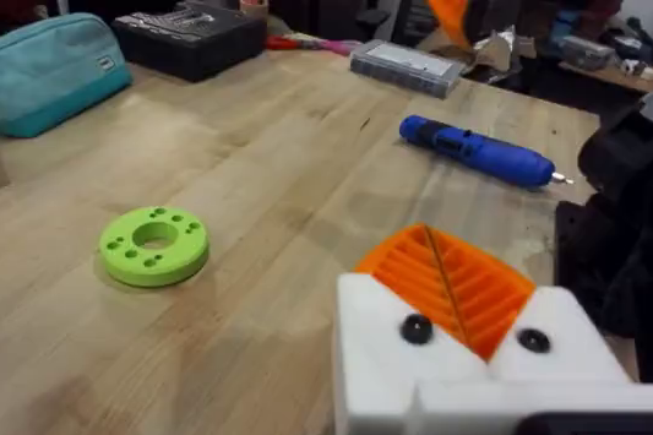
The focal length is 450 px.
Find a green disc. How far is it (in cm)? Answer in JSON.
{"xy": [153, 245], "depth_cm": 40.2}
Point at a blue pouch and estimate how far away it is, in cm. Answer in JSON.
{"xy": [47, 69], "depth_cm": 53.0}
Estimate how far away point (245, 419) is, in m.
0.29
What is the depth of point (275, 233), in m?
0.44
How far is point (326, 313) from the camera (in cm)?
37.0
